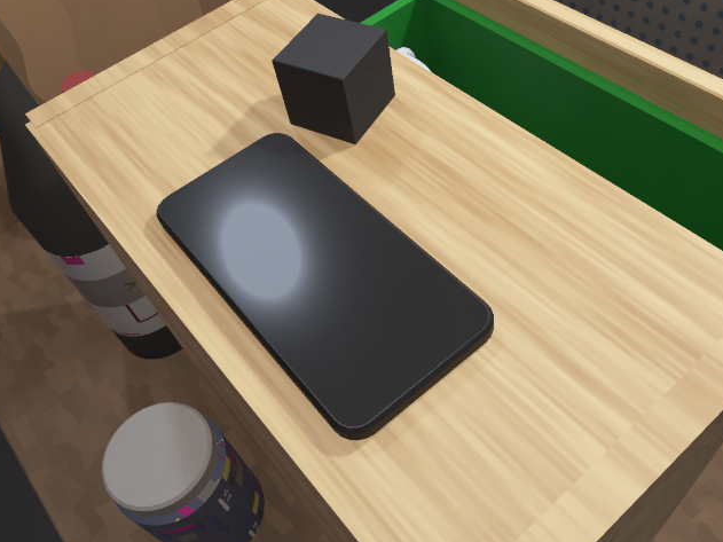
distance from the cube at pixel (336, 77) to the jar at pixel (183, 482) is roughly 25.8 cm
The camera is separated from the phone at pixel (325, 283) by 25.6 cm.
Looking through the camera, the jar at pixel (183, 482) is about 40.5 cm away.
The cube at pixel (336, 77) appears at a camera distance of 28.2 cm.
Comparing the surface at (688, 381) with the surface at (180, 411), the object at greater depth is the surface at (180, 411).
The depth of the surface at (392, 55) is 34.6 cm.
In the real scene, the phone at pixel (325, 283) and the surface at (591, 160) are separated by 22.8 cm, point to point.
